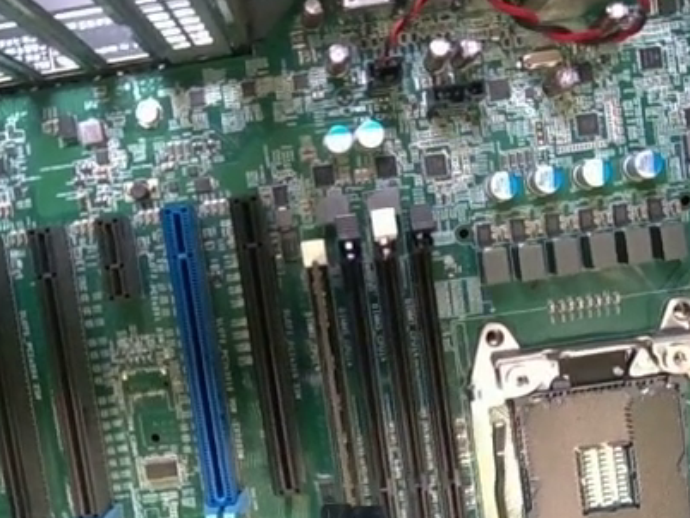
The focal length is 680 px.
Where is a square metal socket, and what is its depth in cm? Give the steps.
Position in the image: (601, 458)
Edge pixels: (534, 487), (678, 471)
Size in the image = √((678 − 534)² + (487 − 471)²) = 145 px
True size ≈ 4.3 cm
Distance from the camera = focal length × true size / size in the image = 680 × 4.3 / 145 = 20.2 cm
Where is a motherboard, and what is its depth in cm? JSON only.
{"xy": [165, 436], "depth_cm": 21.2}
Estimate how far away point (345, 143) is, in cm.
19.5
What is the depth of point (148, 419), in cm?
21.2
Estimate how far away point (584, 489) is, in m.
0.205
